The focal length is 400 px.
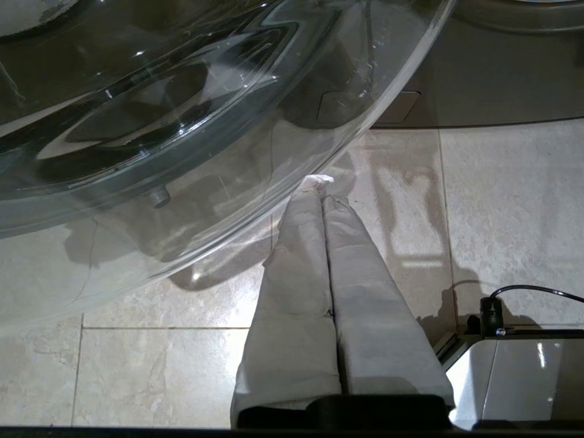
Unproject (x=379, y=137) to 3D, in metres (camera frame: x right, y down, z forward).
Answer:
(0.179, -0.170, 0.824)

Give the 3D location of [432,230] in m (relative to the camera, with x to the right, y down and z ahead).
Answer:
(0.275, 0.023, 0.780)

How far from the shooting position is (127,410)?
0.70m

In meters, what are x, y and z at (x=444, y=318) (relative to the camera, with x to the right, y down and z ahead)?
(0.285, 0.186, 0.740)

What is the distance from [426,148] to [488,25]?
0.32m

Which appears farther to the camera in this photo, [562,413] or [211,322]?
[211,322]

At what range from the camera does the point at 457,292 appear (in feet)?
2.47

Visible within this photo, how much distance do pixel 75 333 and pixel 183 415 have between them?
0.26m

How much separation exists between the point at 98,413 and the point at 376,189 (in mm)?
672

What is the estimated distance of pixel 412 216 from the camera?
2.581ft

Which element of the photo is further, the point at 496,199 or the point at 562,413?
the point at 496,199

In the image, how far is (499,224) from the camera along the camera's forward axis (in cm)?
78.5

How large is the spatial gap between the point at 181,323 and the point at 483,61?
2.208ft

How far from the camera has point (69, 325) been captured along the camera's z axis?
736 millimetres

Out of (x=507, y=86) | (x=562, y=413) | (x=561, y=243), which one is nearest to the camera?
(x=562, y=413)

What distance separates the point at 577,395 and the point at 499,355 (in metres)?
0.10

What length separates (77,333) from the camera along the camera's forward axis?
0.73m

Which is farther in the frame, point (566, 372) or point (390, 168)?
point (390, 168)

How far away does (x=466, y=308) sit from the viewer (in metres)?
0.74

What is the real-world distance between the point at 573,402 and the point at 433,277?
31.7cm

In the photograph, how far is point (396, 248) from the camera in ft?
2.53

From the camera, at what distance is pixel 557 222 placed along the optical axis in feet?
2.59

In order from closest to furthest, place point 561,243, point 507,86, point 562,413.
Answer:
point 562,413 < point 507,86 < point 561,243
